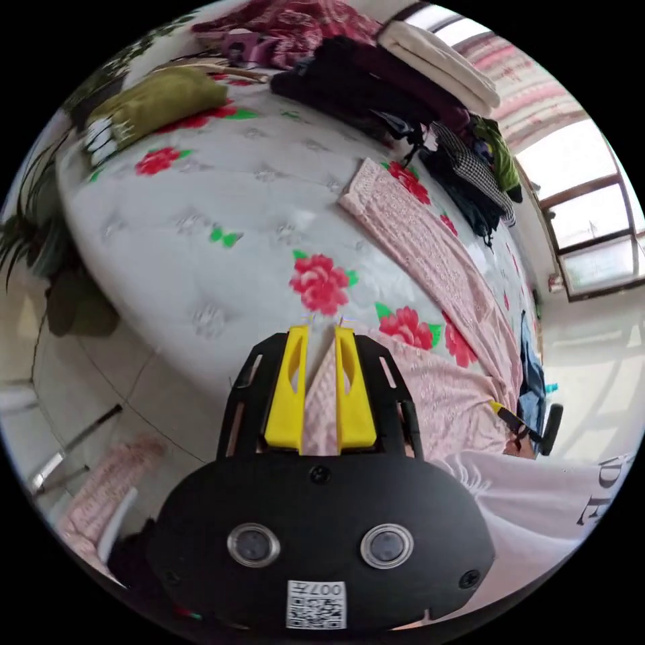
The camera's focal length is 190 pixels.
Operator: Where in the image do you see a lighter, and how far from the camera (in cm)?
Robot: No lighter in view.
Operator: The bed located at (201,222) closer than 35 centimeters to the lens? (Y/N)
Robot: Y.
